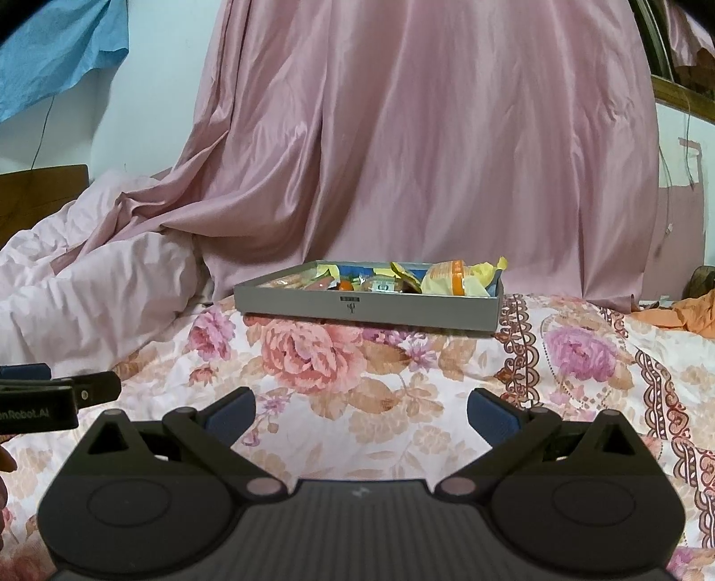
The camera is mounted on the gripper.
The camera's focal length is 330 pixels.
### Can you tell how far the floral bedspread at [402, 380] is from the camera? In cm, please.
36.8 cm

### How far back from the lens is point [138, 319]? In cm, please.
41.7 cm

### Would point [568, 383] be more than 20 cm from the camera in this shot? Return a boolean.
true

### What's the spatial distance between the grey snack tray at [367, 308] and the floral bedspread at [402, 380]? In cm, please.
9.1 cm

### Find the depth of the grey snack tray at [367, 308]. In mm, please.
368 mm

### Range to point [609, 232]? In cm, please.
52.2 cm

